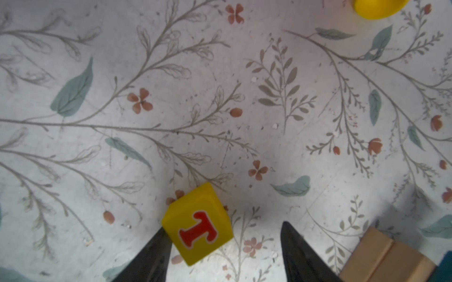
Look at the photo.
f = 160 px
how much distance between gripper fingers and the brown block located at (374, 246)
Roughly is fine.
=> 11 cm.
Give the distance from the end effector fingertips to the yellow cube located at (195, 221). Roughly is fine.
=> 2 cm.
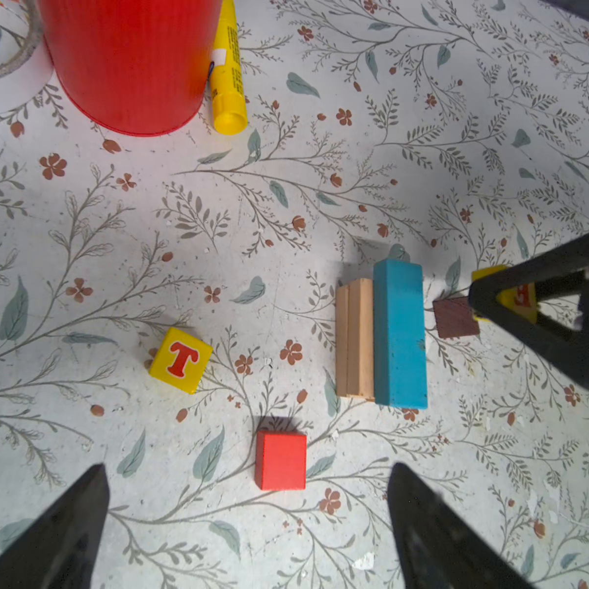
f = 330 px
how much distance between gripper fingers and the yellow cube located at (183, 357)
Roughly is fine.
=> 11 cm.
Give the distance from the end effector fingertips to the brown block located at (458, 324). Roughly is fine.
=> 25 cm.
